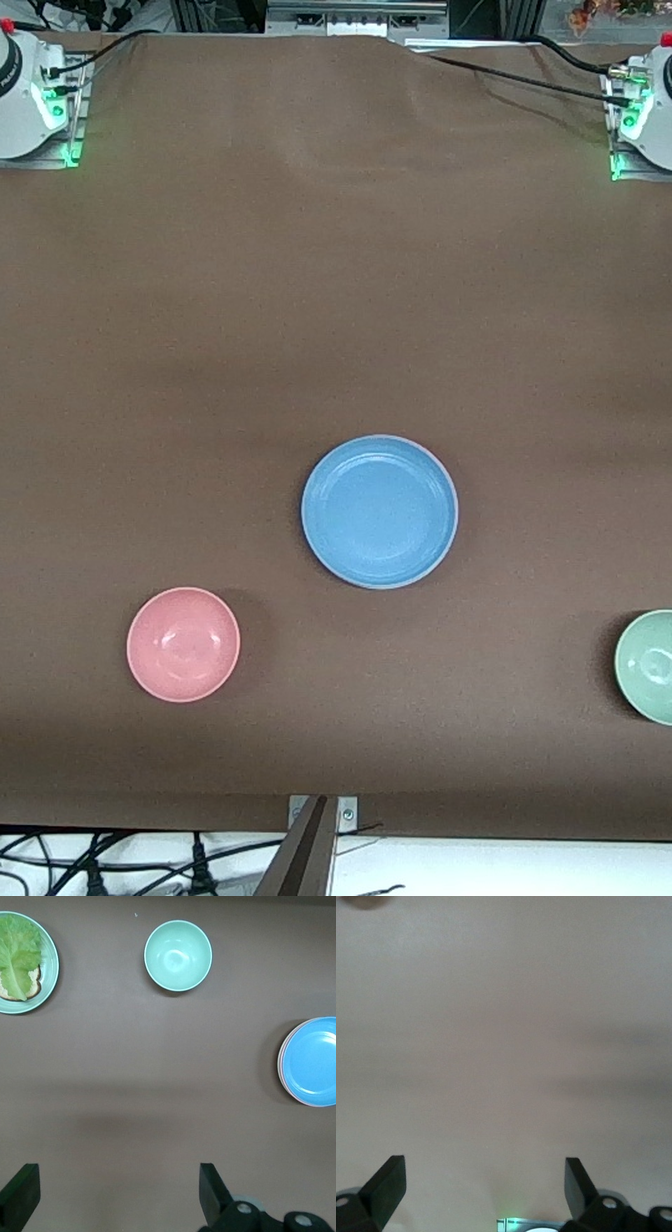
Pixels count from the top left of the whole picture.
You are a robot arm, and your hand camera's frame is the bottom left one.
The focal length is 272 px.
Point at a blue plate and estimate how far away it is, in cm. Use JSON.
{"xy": [323, 1060], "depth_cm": 61.6}
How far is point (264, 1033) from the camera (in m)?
0.611
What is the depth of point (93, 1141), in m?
0.630
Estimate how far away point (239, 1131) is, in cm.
64.1
